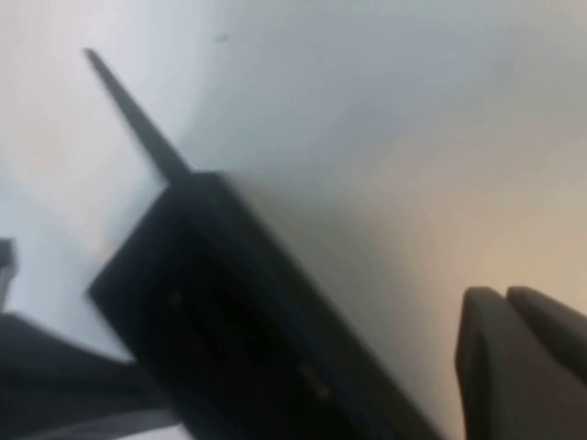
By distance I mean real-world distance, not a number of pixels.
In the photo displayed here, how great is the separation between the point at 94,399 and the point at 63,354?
0.02 metres

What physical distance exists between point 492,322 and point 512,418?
3.4 centimetres

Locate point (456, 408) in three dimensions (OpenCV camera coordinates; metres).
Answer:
(0.059, 0.064, 0.203)

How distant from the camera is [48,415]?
0.20m

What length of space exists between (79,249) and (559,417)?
26.4 centimetres

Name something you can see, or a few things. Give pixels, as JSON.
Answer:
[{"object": "dark case", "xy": [211, 302]}]

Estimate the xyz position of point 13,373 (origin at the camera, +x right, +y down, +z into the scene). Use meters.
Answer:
(-0.100, 0.051, 0.201)

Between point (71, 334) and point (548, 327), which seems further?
point (71, 334)

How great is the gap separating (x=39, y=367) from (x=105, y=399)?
0.088ft

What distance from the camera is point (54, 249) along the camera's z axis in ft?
0.98

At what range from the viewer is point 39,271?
30.8 cm

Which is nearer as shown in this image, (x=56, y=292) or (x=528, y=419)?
(x=528, y=419)

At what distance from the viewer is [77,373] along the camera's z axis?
0.709ft

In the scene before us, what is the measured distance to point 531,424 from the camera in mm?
63

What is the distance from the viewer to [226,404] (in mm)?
209

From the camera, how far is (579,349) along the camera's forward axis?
88 mm

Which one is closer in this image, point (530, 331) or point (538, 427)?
point (538, 427)

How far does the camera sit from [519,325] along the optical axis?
0.315 ft
